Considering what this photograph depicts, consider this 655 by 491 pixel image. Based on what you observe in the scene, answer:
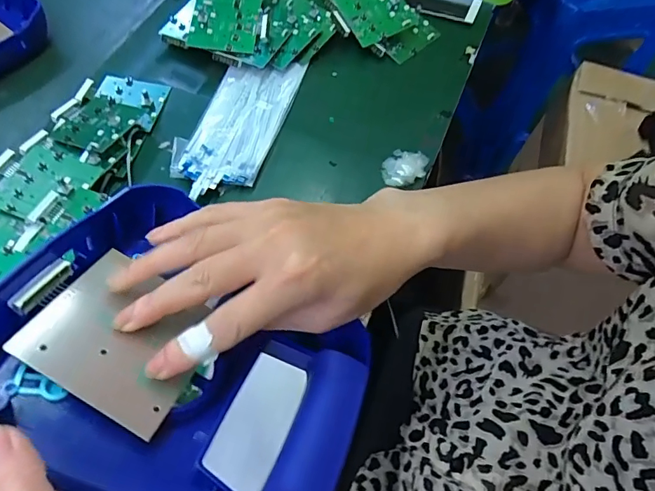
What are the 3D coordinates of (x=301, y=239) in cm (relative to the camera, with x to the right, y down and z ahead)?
(-1.3, -0.3, 21.6)

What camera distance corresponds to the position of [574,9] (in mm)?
952

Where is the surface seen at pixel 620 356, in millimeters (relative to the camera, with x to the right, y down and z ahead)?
(187, 70, 310)

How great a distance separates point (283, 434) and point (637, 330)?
0.810 ft

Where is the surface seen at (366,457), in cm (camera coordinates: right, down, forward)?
(3.4, 19.5, 43.9)

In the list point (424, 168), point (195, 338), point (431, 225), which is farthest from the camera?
point (424, 168)

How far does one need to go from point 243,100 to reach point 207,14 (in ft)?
0.43

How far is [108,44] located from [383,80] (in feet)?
1.19

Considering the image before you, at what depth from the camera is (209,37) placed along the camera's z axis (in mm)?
540

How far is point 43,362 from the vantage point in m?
0.21

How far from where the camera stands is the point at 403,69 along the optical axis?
1.837 feet

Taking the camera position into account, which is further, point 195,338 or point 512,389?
point 512,389

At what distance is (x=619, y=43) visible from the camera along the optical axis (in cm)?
103.7

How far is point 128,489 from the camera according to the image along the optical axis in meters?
0.21

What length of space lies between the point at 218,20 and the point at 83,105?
19.2 centimetres

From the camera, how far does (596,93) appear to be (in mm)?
683

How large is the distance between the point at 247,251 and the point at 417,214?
0.337 ft

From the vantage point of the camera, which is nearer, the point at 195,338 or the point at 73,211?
the point at 195,338

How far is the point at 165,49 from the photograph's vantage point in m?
0.56

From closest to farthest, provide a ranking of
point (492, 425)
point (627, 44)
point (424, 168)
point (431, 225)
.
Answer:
point (431, 225), point (492, 425), point (424, 168), point (627, 44)

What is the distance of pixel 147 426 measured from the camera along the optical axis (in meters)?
0.21

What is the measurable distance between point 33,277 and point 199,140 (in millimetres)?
279
